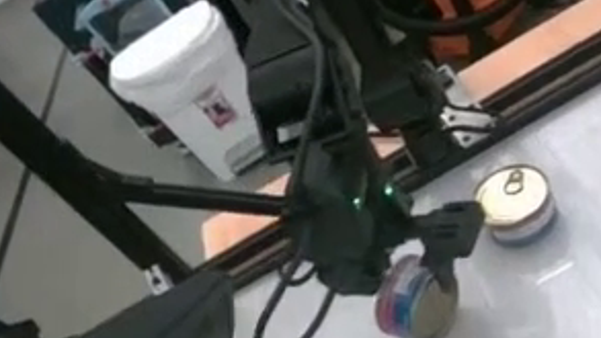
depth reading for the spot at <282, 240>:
35.4 inches
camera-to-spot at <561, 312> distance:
23.9 inches
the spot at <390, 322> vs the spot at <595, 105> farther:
the spot at <595, 105>
